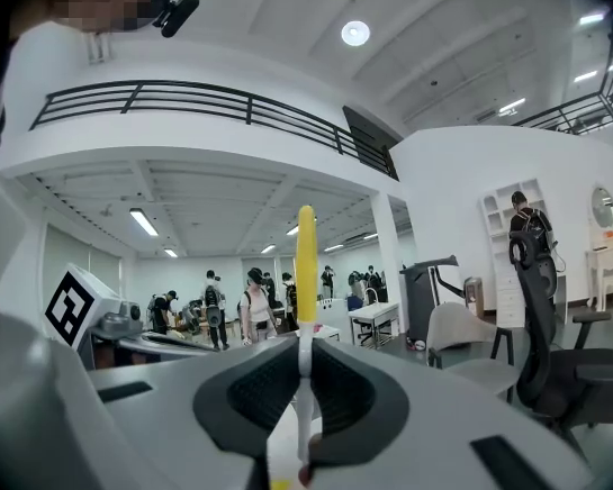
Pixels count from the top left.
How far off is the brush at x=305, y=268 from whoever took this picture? 0.1 m
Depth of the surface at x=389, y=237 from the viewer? 2.6 m
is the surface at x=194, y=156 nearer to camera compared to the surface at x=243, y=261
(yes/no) yes
